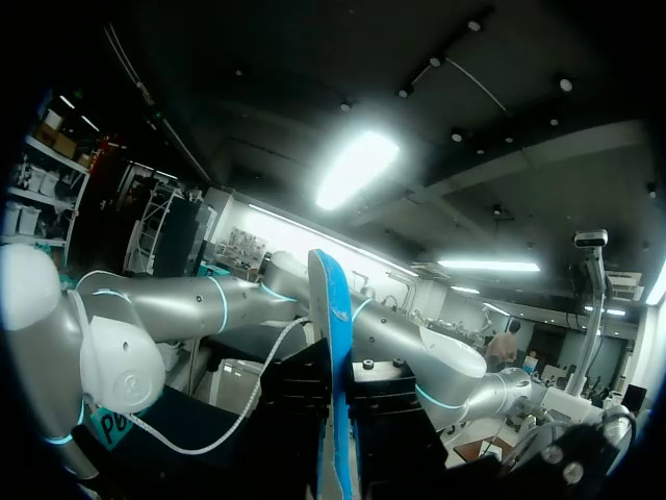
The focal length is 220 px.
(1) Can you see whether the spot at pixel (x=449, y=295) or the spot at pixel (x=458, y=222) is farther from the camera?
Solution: The spot at pixel (x=449, y=295) is the more distant one.
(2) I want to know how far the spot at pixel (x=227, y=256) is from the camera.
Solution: The camera is 3.71 m from the spot at pixel (x=227, y=256).
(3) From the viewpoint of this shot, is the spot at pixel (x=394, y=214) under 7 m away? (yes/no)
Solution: yes
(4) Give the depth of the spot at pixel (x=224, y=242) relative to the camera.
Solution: The spot at pixel (x=224, y=242) sits about 3.83 m away.
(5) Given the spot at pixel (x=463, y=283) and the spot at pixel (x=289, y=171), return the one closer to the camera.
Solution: That would be the spot at pixel (x=289, y=171).
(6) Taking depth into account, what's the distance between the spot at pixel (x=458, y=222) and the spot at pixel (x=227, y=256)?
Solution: I get 3.96 m.
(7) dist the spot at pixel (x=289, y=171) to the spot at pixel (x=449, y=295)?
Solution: Close to 4.31 m.
